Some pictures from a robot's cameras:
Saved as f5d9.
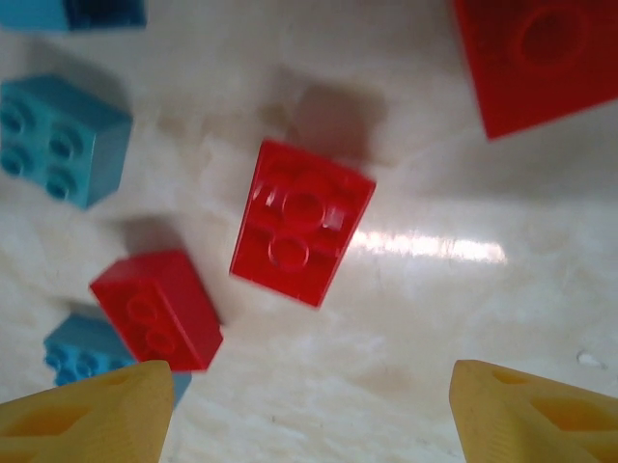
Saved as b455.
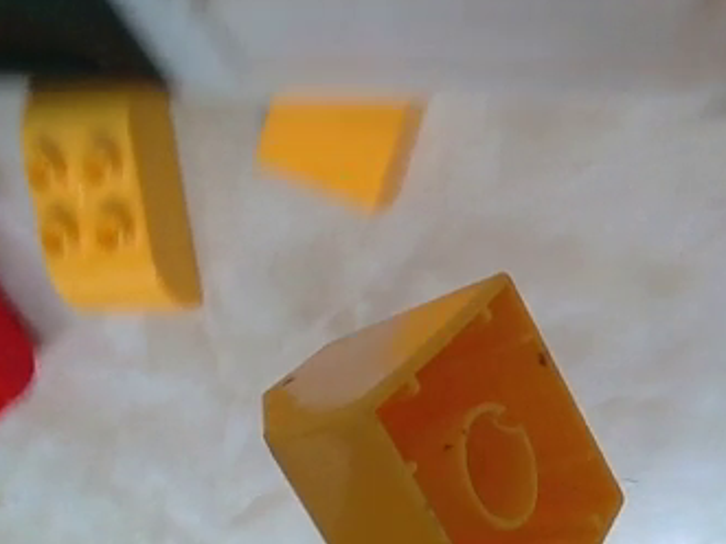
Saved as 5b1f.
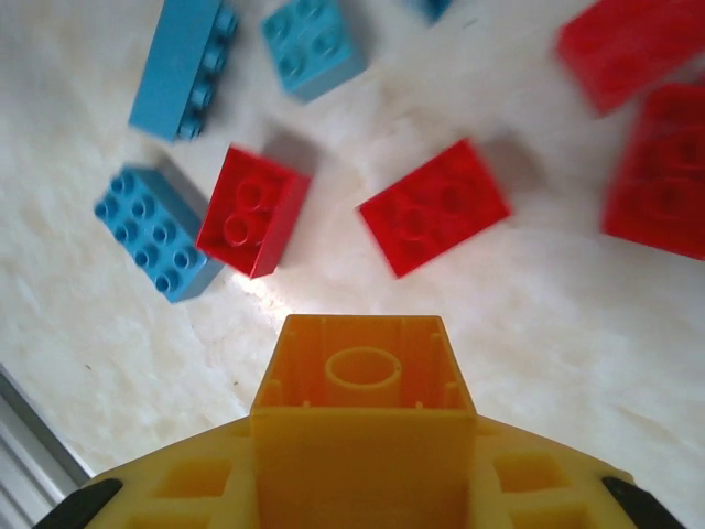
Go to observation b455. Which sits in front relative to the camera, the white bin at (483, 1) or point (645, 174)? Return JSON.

{"estimate": "white bin at (483, 1)"}

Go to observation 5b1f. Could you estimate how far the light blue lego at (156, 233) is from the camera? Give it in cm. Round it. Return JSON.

{"estimate_cm": 20}

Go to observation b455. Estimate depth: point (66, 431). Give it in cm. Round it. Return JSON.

{"estimate_cm": 26}

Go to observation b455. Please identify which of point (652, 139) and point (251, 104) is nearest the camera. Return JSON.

{"estimate": "point (652, 139)"}

